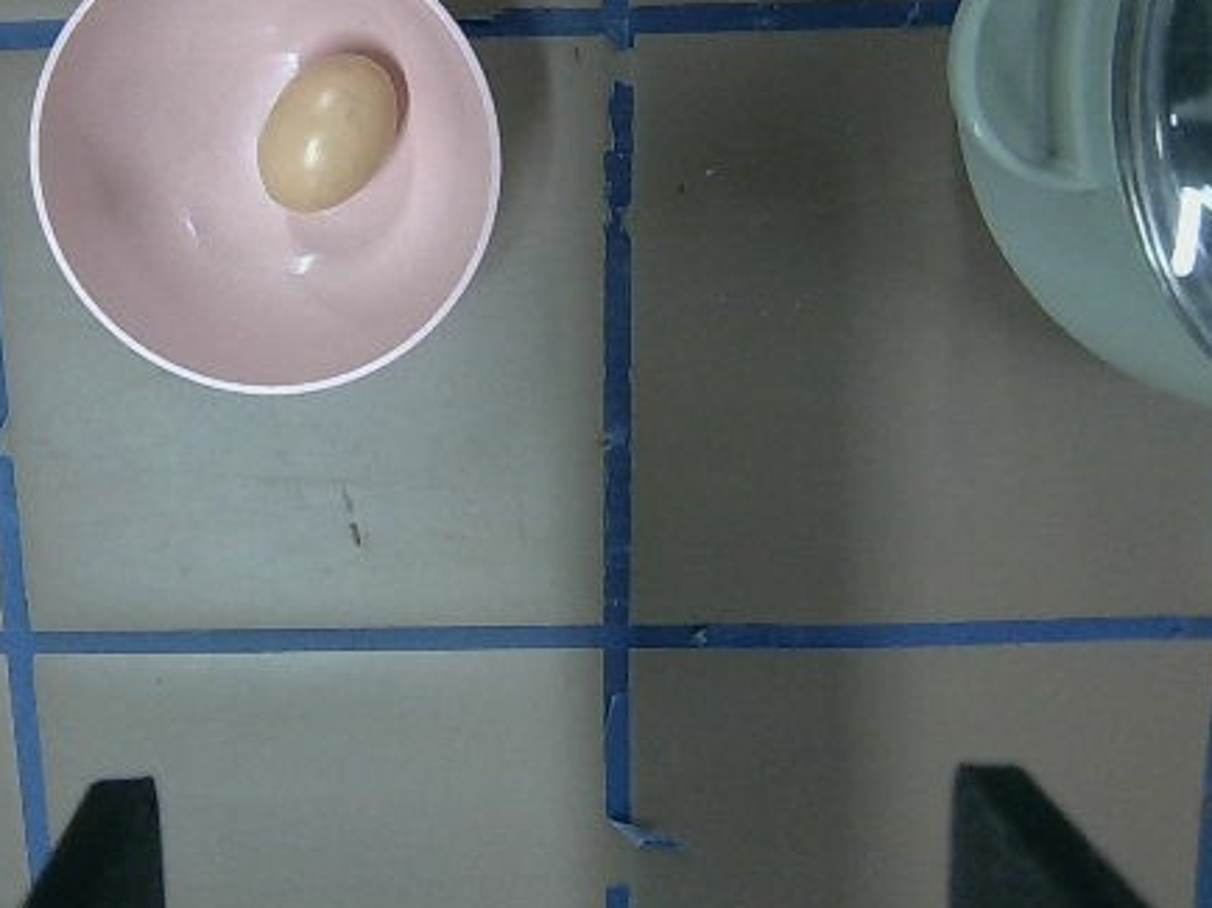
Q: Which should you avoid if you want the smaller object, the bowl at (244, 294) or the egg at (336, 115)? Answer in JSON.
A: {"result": "the bowl"}
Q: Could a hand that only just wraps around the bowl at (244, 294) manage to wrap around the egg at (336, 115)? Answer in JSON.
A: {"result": "yes"}
